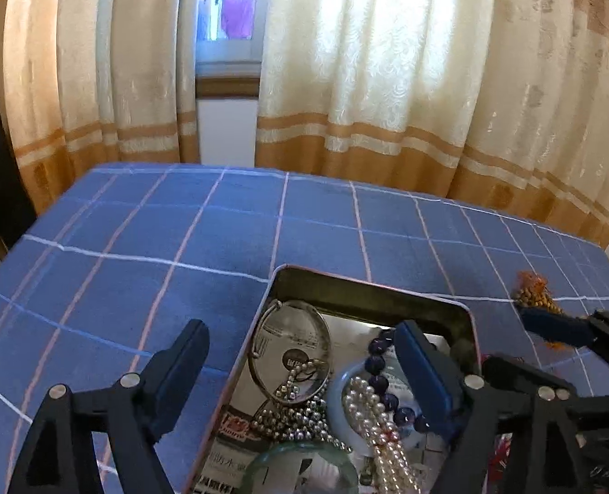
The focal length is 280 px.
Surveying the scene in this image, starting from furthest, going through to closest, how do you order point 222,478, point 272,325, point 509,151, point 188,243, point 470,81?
point 509,151 → point 470,81 → point 188,243 → point 272,325 → point 222,478

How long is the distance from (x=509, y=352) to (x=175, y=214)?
1.248ft

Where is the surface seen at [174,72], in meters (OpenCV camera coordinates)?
(-0.292, -0.396, 0.496)

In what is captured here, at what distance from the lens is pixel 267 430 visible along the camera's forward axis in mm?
139

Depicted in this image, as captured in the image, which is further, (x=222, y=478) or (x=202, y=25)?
(x=202, y=25)

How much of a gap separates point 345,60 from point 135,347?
614 mm

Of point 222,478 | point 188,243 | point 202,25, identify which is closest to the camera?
point 222,478

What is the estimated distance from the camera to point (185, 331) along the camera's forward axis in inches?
3.86

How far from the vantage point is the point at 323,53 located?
55.5cm

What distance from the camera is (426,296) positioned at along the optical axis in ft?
0.607

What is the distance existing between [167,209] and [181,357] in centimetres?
26.1

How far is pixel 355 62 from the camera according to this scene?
500mm

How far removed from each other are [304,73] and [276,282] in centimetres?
59.6

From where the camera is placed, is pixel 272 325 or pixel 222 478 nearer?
pixel 222 478

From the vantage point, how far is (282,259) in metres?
0.262

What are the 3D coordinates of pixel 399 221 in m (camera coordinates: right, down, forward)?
(0.118, -0.031, 0.336)

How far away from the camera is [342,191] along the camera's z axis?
1.204ft

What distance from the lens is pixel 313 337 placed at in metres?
0.202

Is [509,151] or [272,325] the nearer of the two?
[272,325]

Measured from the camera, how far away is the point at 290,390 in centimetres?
16.2

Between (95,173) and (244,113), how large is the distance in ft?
1.478

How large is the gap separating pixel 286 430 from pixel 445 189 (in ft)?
2.560

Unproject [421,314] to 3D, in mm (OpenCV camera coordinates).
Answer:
(89, 51, 196)
